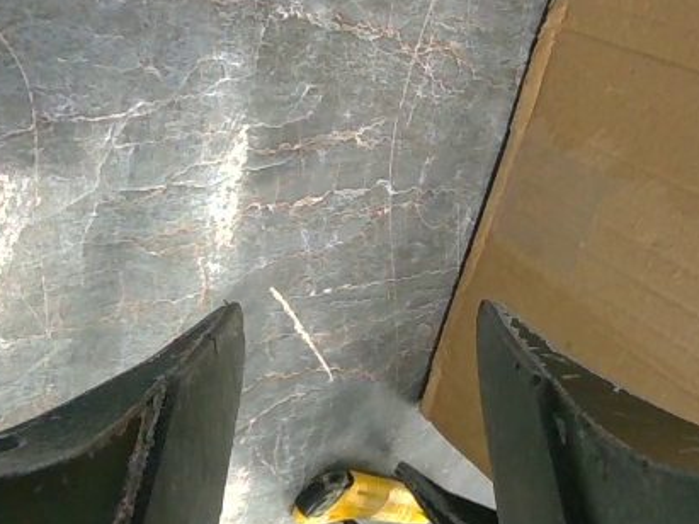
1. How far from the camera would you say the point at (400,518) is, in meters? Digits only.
0.370
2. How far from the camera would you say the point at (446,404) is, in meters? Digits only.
0.328
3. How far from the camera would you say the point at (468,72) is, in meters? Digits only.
0.245
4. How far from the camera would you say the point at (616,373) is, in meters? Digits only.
0.248
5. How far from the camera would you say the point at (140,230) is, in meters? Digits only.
0.189
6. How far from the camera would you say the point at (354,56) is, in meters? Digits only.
0.207
